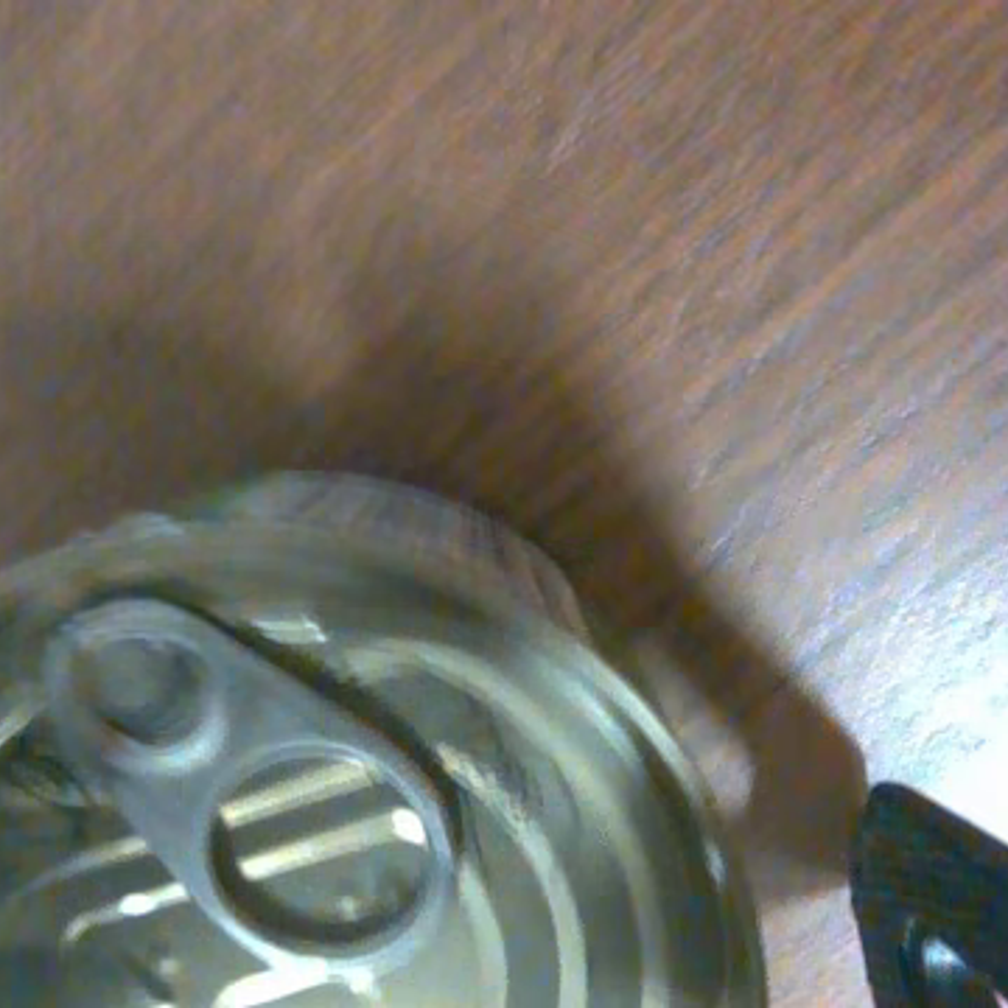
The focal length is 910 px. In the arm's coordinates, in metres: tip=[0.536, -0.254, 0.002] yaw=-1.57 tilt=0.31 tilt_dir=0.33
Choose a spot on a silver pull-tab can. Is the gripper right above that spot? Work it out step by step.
Silver pull-tab can: pixel (256, 765)
Going straight down, the gripper lands at: (404, 834)
Offset right in the picture ~ -0.010 m
Offset up in the picture ~ 0.015 m
Picture right, in the arm's axes = (cos(yaw), sin(yaw)) = (cos(-1.57), sin(-1.57)) = (0.001, -1.000)
Picture up, in the arm's axes = (-sin(yaw), cos(yaw)) = (1.000, 0.001)
Move = offset right * picture right + offset up * picture up = -0.010 * (0.001, -1.000) + 0.015 * (1.000, 0.001) = (0.015, 0.010) m
Target = tip + move = (0.536, -0.254) + (0.015, 0.010) = (0.551, -0.244) m
Distance to move = sqrt(0.015**2 + 0.010**2) = 0.018 m
Lined up (within 0.02 m)? 0.018 < 0.02, so yes
